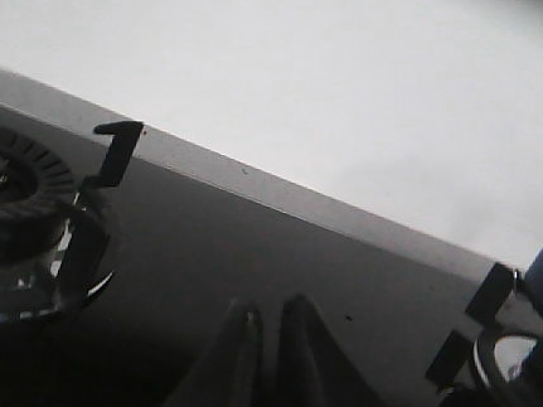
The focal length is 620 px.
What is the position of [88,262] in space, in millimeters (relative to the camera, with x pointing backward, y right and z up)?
(-280, -81, -26)

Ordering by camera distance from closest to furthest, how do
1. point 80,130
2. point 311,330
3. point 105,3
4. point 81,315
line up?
point 311,330 → point 81,315 → point 80,130 → point 105,3

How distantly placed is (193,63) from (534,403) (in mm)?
390

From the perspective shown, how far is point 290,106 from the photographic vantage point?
1.965 ft

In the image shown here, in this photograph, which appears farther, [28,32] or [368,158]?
[368,158]

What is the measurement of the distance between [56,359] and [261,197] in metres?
0.298

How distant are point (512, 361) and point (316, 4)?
1.109ft

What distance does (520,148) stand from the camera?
63.8 cm

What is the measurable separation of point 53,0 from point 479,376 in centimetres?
45.9

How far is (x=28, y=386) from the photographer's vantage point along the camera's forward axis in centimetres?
26.4

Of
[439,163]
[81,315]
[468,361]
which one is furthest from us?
[439,163]

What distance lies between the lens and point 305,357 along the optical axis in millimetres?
86

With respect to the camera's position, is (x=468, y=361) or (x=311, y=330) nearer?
(x=311, y=330)

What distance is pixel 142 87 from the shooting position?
1.904 feet

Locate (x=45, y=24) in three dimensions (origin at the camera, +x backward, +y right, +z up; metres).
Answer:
(-0.549, -0.201, 0.160)

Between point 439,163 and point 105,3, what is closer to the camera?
point 105,3

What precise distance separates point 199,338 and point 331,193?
0.331 m

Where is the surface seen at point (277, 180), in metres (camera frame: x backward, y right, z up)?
(-0.613, 0.006, 0.023)

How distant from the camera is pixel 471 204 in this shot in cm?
66.3

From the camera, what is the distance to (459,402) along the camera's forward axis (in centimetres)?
39.9

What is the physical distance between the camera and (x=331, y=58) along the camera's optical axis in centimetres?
58.2

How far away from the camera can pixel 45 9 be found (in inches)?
21.40

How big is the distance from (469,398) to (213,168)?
0.287 meters
